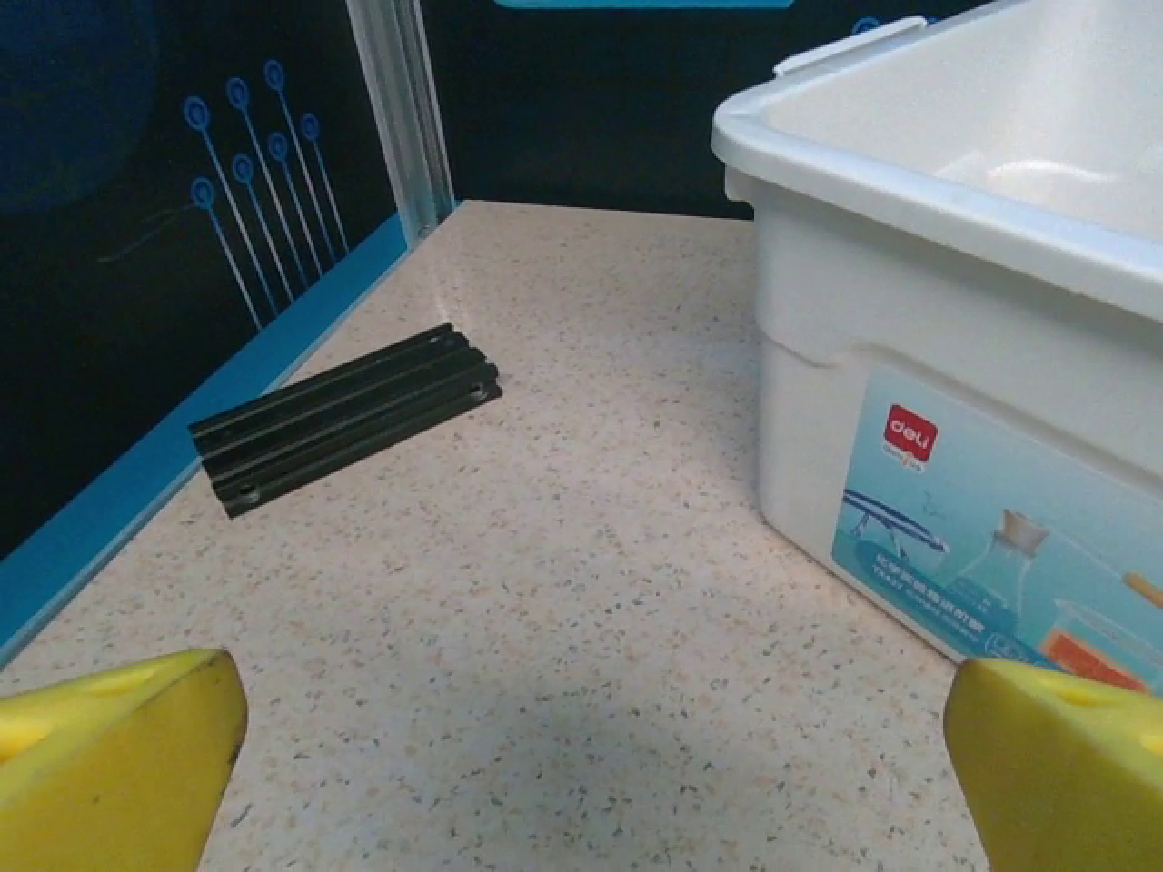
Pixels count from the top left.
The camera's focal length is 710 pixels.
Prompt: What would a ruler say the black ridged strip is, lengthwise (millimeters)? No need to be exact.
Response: ~149 mm.

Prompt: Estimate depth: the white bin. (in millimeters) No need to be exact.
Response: ~184 mm.

